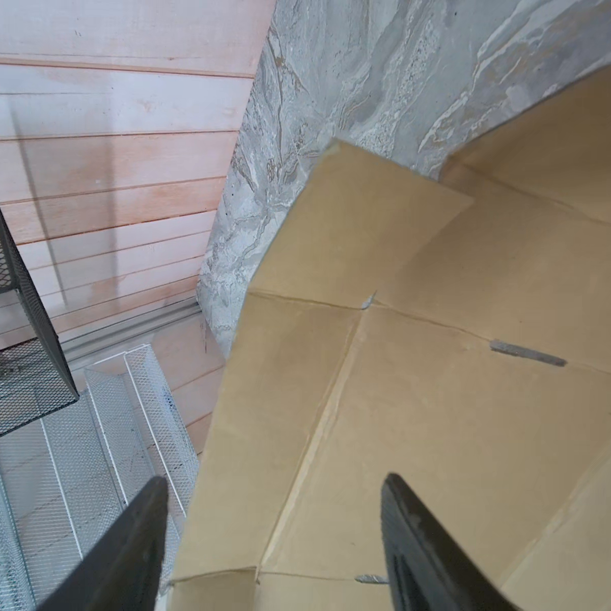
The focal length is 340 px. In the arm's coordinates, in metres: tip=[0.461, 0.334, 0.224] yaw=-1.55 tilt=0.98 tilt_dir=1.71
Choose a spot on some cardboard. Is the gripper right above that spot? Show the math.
Cardboard: pixel (580, 472)
Where the gripper would land: (524, 310)
Error right in the image ≈ 0.049 m
Error up in the image ≈ -0.092 m
Image right, in the arm's axes = (cos(yaw), sin(yaw)) = (cos(-1.55), sin(-1.55)) = (0.021, -1.000)
Image up, in the arm's axes = (-sin(yaw), cos(yaw)) = (1.000, 0.021)
Move = error right * image right + error up * image up = 0.049 * (0.021, -1.000) + (-0.092) * (1.000, 0.021) = (-0.091, -0.051) m
Goal = tip + move = (0.461, 0.334) + (-0.091, -0.051) = (0.370, 0.283) m
Distance to move = sqrt((-0.091)^2 + (-0.051)^2) = 0.104 m
Lined up (within 0.02 m)? 0.104 >= 0.02, so no
